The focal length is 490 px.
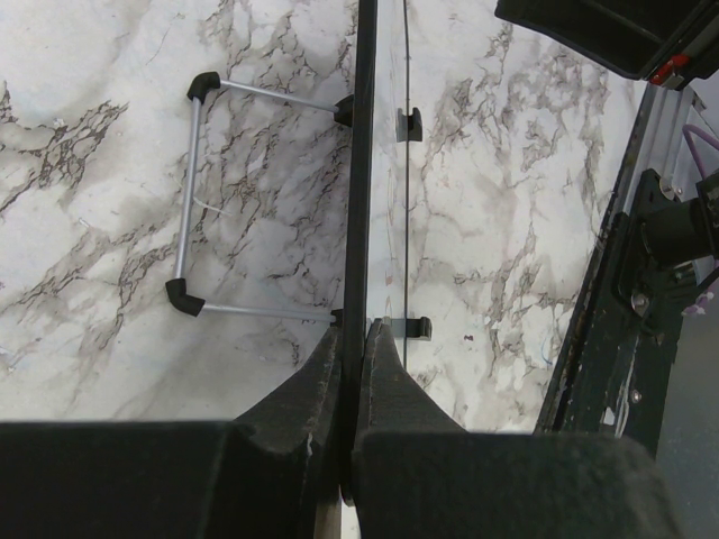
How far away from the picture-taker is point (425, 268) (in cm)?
37.7

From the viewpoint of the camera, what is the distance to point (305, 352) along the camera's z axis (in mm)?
312

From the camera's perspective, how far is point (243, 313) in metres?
0.299

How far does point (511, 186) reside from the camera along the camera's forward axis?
449 millimetres

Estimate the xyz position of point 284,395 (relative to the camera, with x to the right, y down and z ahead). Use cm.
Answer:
(-1.4, 2.4, 9.2)

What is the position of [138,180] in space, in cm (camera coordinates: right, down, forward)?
(-12.9, -5.2, 28.9)

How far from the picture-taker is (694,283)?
0.529 metres

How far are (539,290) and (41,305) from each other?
0.374 m

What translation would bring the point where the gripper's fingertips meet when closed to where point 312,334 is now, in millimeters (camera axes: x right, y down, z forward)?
(-29, 22, 169)

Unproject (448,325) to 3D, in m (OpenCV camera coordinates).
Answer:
(0.069, 0.043, 0.374)

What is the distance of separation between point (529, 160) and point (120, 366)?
397 millimetres

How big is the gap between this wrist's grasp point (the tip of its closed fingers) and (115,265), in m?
0.183

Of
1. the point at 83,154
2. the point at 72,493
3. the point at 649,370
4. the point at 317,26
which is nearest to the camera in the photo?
the point at 72,493

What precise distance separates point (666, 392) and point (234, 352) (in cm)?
44.3

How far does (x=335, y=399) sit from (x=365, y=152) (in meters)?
0.071

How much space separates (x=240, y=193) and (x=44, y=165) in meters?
0.106

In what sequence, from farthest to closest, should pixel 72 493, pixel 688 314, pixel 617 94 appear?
pixel 617 94
pixel 688 314
pixel 72 493

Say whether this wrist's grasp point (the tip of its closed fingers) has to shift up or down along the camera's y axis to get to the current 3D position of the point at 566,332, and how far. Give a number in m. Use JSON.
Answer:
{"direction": "down", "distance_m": 0.038}

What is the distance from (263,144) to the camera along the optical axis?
33.3 cm

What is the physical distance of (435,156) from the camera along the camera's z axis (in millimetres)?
411

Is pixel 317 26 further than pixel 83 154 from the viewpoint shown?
Yes

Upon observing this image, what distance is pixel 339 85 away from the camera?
14.90 inches

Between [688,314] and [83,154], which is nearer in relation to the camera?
[83,154]

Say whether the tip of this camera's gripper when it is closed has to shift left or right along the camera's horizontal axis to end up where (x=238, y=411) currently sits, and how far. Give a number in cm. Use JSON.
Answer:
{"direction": "left", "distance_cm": 6.9}

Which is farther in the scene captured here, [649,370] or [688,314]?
[688,314]

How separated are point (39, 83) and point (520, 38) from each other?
451mm

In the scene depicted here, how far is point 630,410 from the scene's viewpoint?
44.8cm
